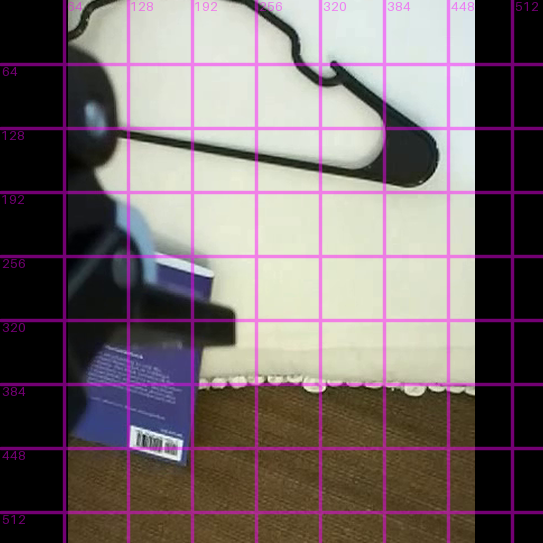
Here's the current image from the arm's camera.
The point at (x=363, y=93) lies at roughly 64.5 cm from the camera.
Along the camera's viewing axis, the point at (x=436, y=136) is 65.1 cm out.
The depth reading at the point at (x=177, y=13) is 68.1 cm.
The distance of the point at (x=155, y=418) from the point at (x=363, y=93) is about 32.3 cm.
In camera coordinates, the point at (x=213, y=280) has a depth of 65.1 cm.
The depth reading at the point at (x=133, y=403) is 72.1 cm.
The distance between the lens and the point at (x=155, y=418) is 72.4 cm.
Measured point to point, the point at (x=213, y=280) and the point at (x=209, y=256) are 2.3 cm apart.
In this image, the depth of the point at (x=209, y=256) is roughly 66.4 cm.
